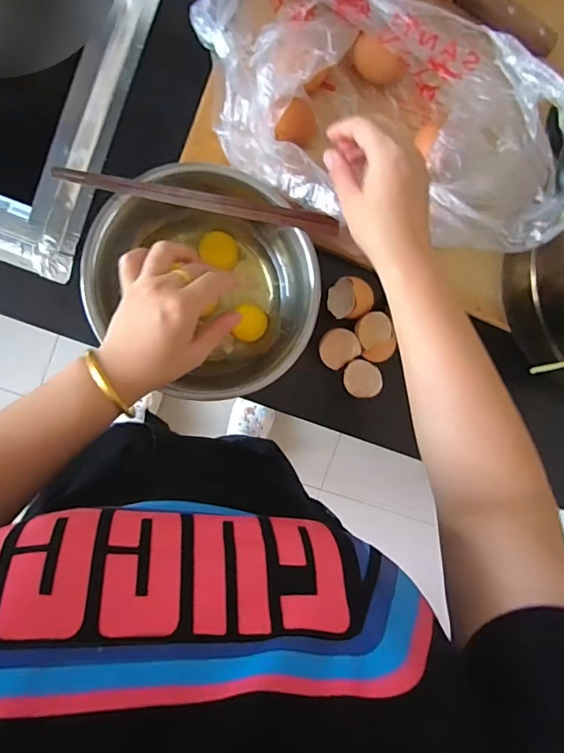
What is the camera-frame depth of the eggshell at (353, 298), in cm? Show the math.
Edge pixels: (326, 298), (374, 298)
Actual size across the view: about 5.1 cm
Apparent size = 374 - 326 = 48 px
Focal length: about 460 px
Depth = focal length * actual size / apparent size = 460 * 5.1 / 48 = 48.9 cm
